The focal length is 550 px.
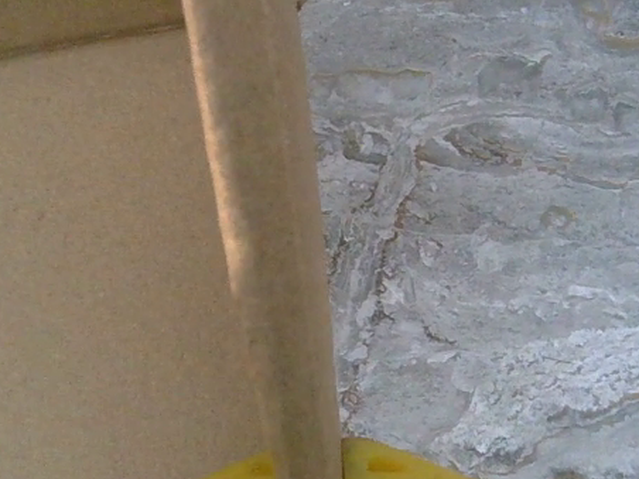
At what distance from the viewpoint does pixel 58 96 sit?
14.5 centimetres

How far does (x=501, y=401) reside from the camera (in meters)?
0.258

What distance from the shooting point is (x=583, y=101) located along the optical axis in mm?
268

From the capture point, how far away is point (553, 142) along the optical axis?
0.270 meters

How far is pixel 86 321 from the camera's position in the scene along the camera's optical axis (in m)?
0.138

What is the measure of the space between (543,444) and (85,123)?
0.231 m

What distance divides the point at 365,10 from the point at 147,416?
0.261 meters

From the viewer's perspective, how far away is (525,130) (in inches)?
10.83

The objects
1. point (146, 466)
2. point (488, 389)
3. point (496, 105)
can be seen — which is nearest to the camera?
point (146, 466)

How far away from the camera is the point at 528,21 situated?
11.16 inches

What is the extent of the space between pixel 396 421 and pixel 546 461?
7.1cm

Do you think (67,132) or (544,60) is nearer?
(67,132)

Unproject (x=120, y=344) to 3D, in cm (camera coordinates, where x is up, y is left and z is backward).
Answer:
(-2.6, 4.9, -13.6)

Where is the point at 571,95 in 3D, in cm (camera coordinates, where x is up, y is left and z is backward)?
(7.1, -12.3, -27.0)

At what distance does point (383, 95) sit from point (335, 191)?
0.192 feet

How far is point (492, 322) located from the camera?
0.871ft

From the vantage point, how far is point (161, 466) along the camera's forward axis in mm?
130

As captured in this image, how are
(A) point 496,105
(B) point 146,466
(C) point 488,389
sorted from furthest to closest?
(A) point 496,105 > (C) point 488,389 > (B) point 146,466

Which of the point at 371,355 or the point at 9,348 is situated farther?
the point at 371,355

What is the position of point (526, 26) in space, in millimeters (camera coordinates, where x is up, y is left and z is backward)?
(109, -106, -283)

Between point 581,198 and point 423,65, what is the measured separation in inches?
4.25

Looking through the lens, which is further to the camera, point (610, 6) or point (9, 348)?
point (610, 6)
